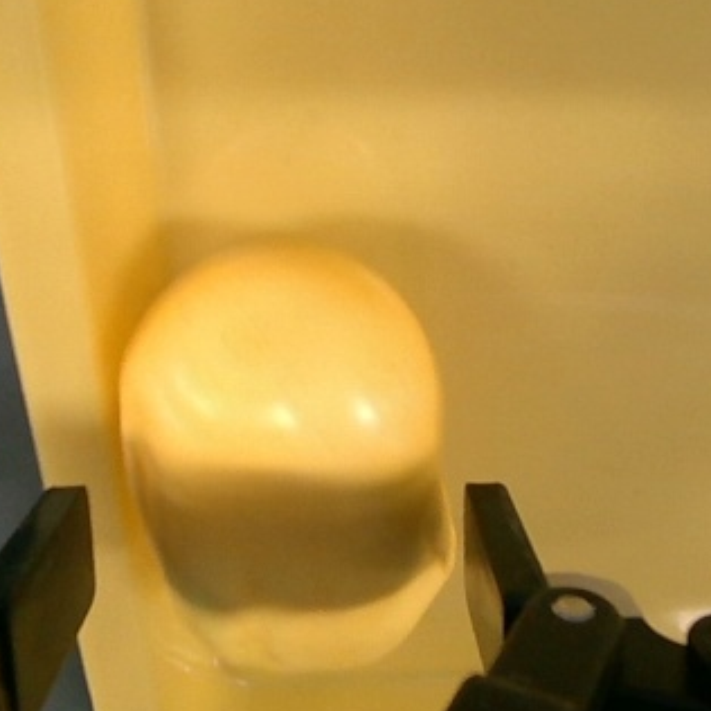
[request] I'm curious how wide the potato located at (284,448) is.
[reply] 5.6 centimeters.
